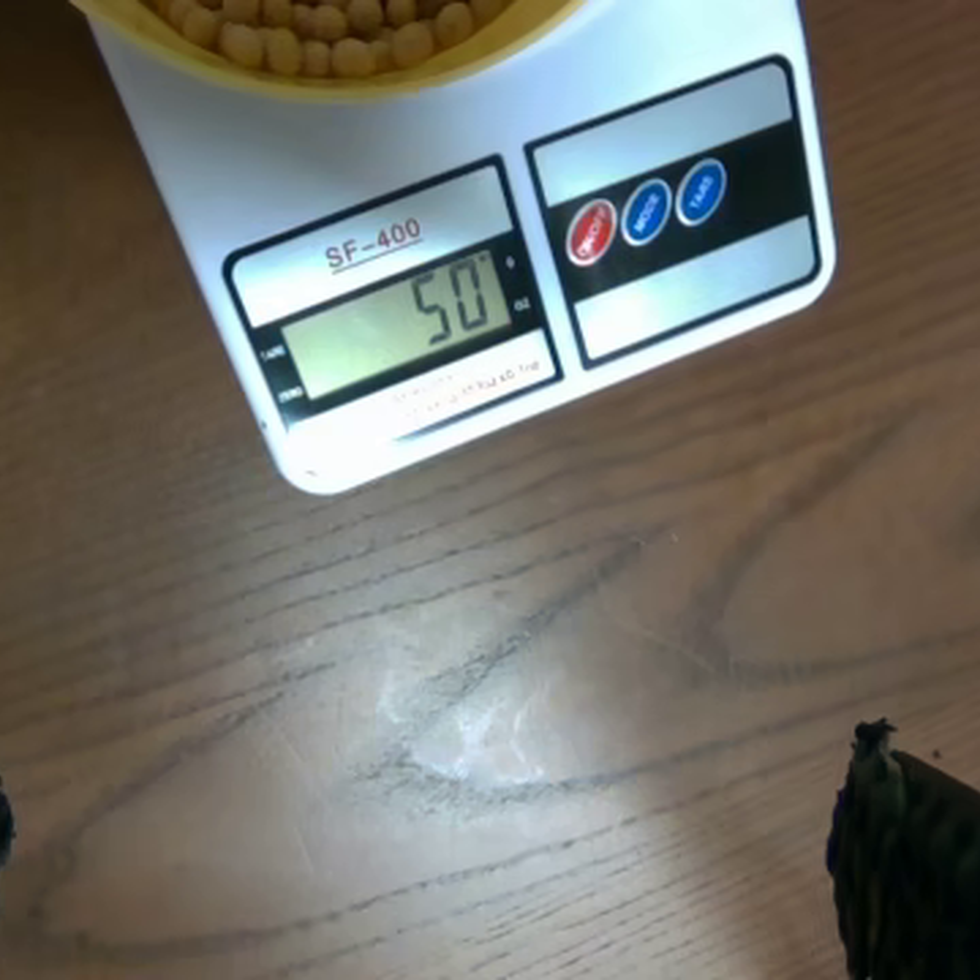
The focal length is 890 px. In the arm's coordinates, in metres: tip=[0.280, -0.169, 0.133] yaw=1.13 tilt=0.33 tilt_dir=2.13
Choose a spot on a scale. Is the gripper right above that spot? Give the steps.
Scale: at (483, 243)
Spot straight below the gripper: (322, 524)
Offset right in the picture ≈ 0.036 m
Offset up in the picture ≈ 0.070 m
Picture right, in the arm's axes = (cos(yaw), sin(yaw)) = (cos(1.13), sin(1.13)) = (0.427, 0.904)
Picture up, in the arm's axes = (-sin(yaw), cos(yaw)) = (-0.904, 0.427)
Move = offset right × picture right + offset up × picture up = 0.036 × (0.427, 0.904) + 0.070 × (-0.904, 0.427) = (-0.048, 0.062) m
Goal = tip + move = (0.280, -0.169) + (-0.048, 0.062) = (0.232, -0.107) m
Length of the move = √((-0.048)² + 0.062²) = 0.078 m
Lined up (within 0.02 m)? 0.078 ≥ 0.02, so no
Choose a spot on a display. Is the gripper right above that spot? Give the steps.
Display: at (423, 314)
Spot straight below the gripper: (322, 524)
Offset right in the picture ≈ 0.022 m
Offset up in the picture ≈ 0.054 m
Picture right, in the arm's axes = (cos(yaw), sin(yaw)) = (cos(1.13), sin(1.13)) = (0.427, 0.904)
Picture up, in the arm's axes = (-sin(yaw), cos(yaw)) = (-0.904, 0.427)
Move = offset right × picture right + offset up × picture up = 0.022 × (0.427, 0.904) + 0.054 × (-0.904, 0.427) = (-0.039, 0.043) m
Goal = tip + move = (0.280, -0.169) + (-0.039, 0.043) = (0.241, -0.126) m
Length of the move = √((-0.039)² + 0.043²) = 0.058 m
Lined up (within 0.02 m)? 0.058 ≥ 0.02, so no
